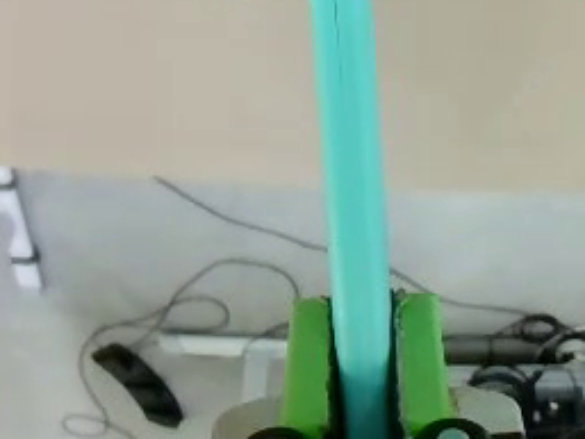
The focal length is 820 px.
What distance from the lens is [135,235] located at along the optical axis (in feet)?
6.114

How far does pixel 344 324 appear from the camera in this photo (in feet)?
0.421

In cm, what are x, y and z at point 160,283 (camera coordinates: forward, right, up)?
(196.8, -31.8, -15.6)

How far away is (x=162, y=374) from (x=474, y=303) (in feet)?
2.812

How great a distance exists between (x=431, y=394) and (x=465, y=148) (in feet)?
1.386

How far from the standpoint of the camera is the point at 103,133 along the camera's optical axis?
0.527 metres

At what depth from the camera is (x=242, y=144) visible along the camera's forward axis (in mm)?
527

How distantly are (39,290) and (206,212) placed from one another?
0.529m

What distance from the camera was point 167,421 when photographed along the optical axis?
2341 millimetres

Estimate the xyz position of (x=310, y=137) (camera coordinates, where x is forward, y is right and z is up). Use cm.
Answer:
(52.2, 1.1, 5.2)

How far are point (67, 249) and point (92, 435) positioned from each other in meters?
0.822

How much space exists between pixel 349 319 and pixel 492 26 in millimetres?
371

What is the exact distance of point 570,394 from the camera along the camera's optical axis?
1.971 m

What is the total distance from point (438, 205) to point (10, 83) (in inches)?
52.95

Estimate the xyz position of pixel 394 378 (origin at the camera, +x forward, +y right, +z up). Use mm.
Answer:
(129, 16, -26)

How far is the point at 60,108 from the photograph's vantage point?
515mm

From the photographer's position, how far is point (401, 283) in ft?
6.319

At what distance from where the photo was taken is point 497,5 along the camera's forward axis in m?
0.450
